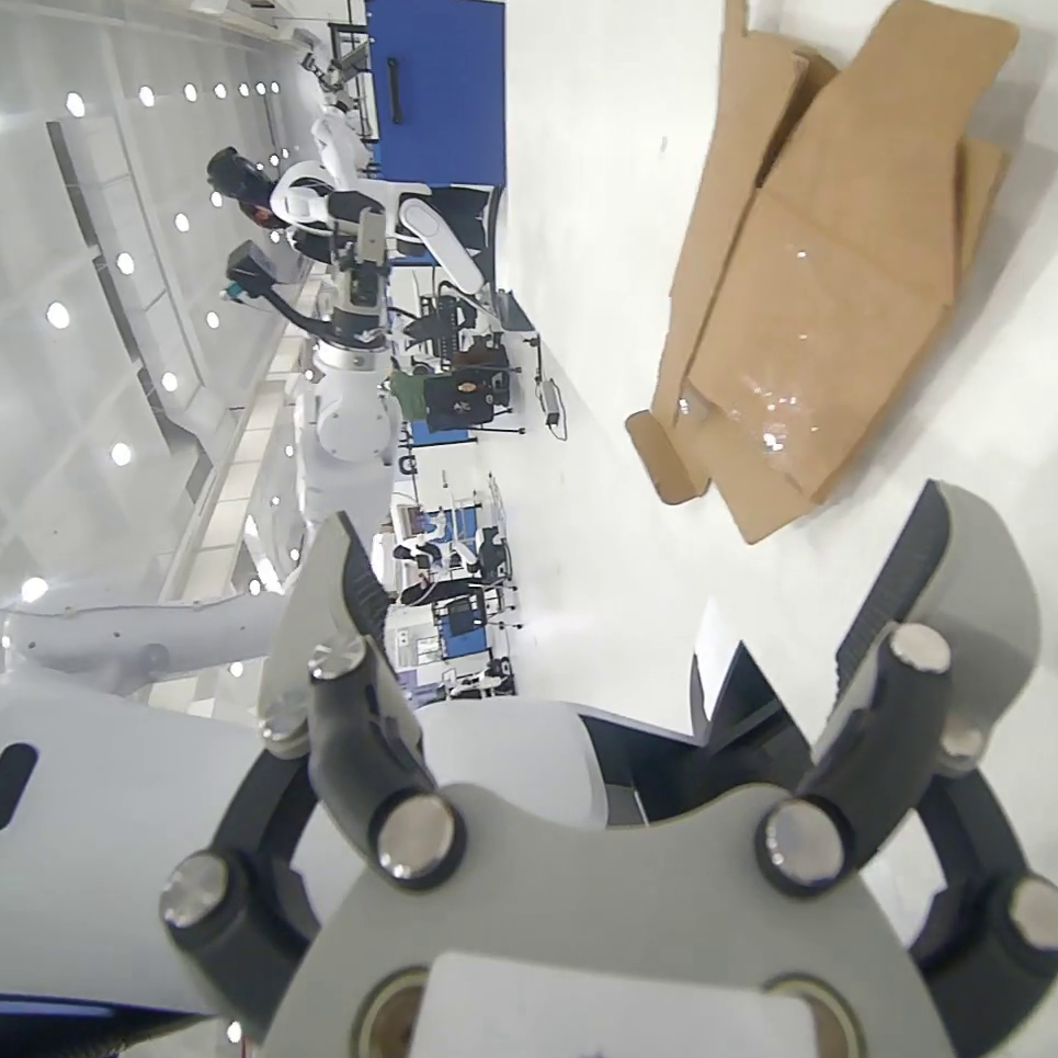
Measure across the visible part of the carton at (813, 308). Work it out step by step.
Actual size: about 16.1 cm
Edge pixels: (765, 537), (875, 24)
Apparent size = sqrt((875 - 765)^2 + (537 - 24)^2) = 525 px
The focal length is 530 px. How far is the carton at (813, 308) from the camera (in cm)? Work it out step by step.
Depth = focal length * actual size / apparent size = 530 * 16.1 / 525 = 16.3 cm
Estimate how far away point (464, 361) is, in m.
4.451
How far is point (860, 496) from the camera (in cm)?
18.8
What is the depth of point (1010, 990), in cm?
5.3
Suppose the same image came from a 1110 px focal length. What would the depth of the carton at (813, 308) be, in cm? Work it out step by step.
Depth = focal length * actual size / apparent size = 1110 * 16.1 / 525 = 34.0 cm
